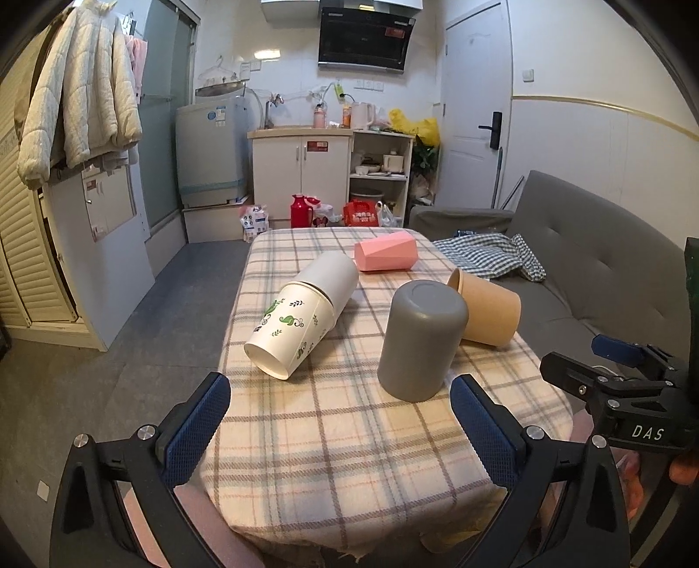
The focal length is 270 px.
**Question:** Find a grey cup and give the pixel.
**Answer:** (x=419, y=340)

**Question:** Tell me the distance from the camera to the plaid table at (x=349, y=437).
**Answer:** 212 mm

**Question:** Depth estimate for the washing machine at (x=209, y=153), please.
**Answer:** 1512 mm

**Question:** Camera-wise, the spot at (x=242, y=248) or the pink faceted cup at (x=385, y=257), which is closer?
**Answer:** the pink faceted cup at (x=385, y=257)

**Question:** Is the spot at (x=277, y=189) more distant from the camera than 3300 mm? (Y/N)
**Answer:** N

